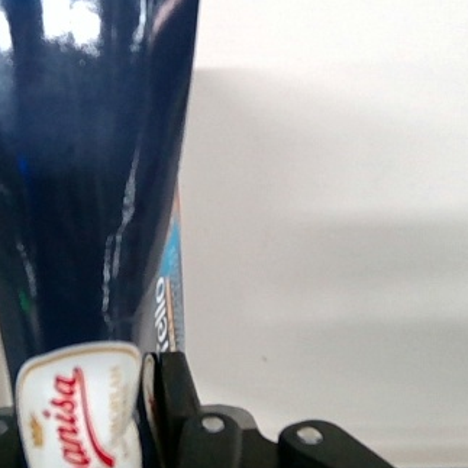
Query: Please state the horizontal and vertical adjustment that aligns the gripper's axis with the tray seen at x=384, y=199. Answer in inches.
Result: right 4.8, up 1.2
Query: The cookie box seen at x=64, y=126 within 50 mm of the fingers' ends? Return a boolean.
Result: False
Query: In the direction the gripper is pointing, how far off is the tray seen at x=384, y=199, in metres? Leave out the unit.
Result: 0.109
